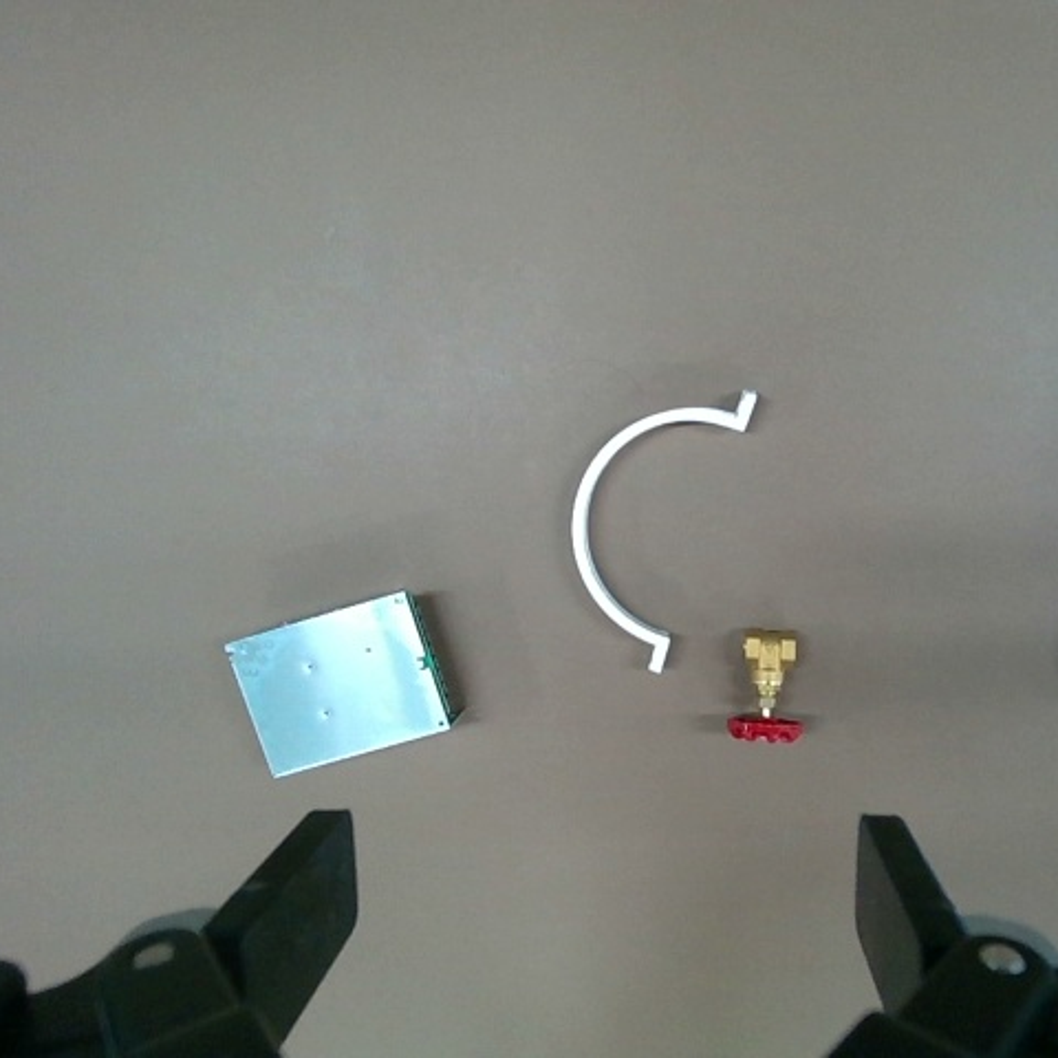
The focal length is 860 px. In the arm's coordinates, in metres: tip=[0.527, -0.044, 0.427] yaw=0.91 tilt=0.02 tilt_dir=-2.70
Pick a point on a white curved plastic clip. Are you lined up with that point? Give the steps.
White curved plastic clip: pixel (732, 419)
Going straight down, the gripper lands at: (657, 578)
Gap right in the image ~ 0.053 m
Gap up in the image ~ 0.107 m
Image right, in the arm's axes = (cos(yaw), sin(yaw)) = (cos(0.91), sin(0.91)) = (0.614, 0.790)
Image up, in the arm's axes = (-sin(yaw), cos(yaw)) = (-0.790, 0.614)
Move = gap right * image right + gap up * image up = 0.053 * (0.614, 0.790) + 0.107 * (-0.790, 0.614) = (-0.052, 0.108) m
Goal = tip + move = (0.527, -0.044) + (-0.052, 0.108) = (0.475, 0.064) m
Distance to move = sqrt((-0.052)**2 + 0.108**2) = 0.120 m
Lined up (within 0.02 m)? 0.120 >= 0.02, so no
